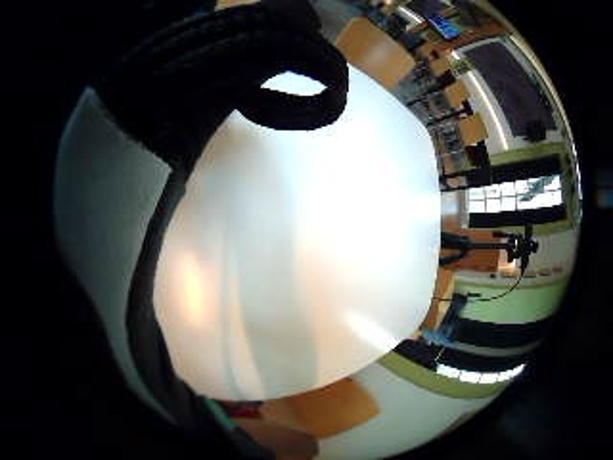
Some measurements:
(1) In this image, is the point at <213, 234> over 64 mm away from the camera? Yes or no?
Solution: Yes
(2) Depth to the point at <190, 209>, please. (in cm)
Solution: 13.4 cm
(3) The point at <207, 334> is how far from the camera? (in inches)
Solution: 5.1 in
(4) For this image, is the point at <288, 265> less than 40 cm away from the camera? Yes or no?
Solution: Yes
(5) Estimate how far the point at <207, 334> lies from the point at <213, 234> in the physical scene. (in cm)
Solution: 13.9 cm
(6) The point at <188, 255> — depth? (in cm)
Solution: 12.9 cm
